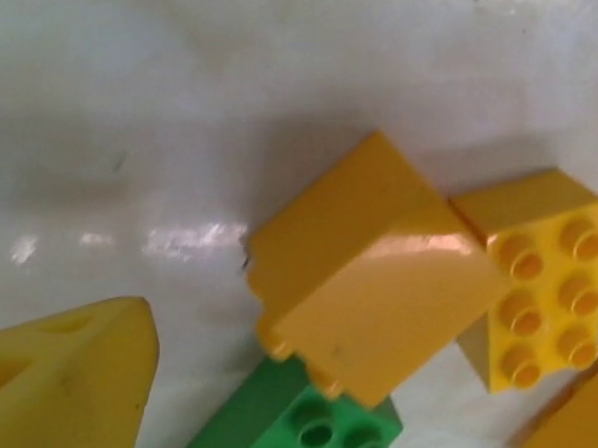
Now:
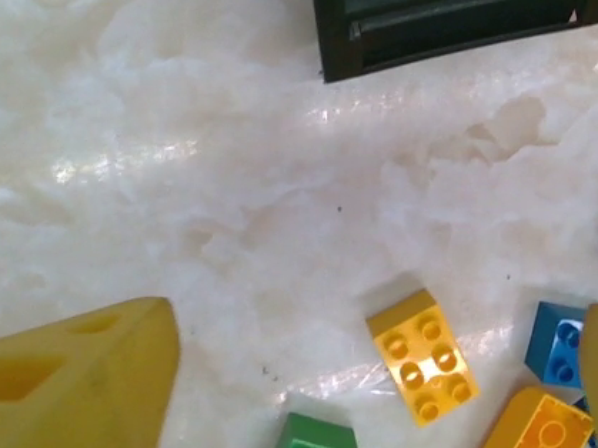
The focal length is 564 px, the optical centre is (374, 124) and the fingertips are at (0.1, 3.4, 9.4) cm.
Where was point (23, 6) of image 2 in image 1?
out of view
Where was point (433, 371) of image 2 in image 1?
[556, 311]
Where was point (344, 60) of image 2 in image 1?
out of view
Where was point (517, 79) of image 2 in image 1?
out of view
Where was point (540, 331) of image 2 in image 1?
out of view
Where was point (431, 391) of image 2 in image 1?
[535, 342]
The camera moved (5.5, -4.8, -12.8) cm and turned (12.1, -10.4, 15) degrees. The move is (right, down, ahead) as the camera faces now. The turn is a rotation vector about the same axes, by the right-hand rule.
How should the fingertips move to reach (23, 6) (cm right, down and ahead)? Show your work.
In image 1: out of view, so can't triangulate
Estimated depth ≈ 22.2 cm
Right of the camera ≈ -14.0 cm
Down from the camera ≈ -4.7 cm
Offset = (right, down, depth) - fingertips = (-14.0, -4.7, 22.2) - (0.1, 3.4, 9.4) = (-14.1, -8.1, 12.8) cm
If I closed now, would that point be between the fingertips? no
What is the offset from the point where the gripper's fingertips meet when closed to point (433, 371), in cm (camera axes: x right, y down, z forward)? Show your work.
In image 1: (556, 311)
Lens distortion: small
Corrected for the turn = (556, 311) rotated by (-12.1, 10.4, -15) degrees = (771, 398)
Disparity in x = 771 - 433 = 338 px
Pixels from centre = 771 - 374 = 397 px
Depth = (focal length * move right - pixels from centre * move ahead) / disparity = (564 * 5.5 - 397 * (-12.8)) / 338 = (3102 - (-5081.6)) / 338 = 8183.6 / 338 = 24.2 cm
Right of the camera = (x - centre x) * depth / focal length = (433 - 374) * 24.2 / 564 = 2.5 cm
Down from the camera = (y - centre y) * depth / focal length = (371 - 124) * 24.2 / 564 = 10.6 cm
Offset = (right, down, depth) - fingertips = (2.5, 10.6, 24.2) - (0.1, 3.4, 9.4) = (2.4, 7.2, 14.8) cm
If I closed now, would that point be between the fingertips? no
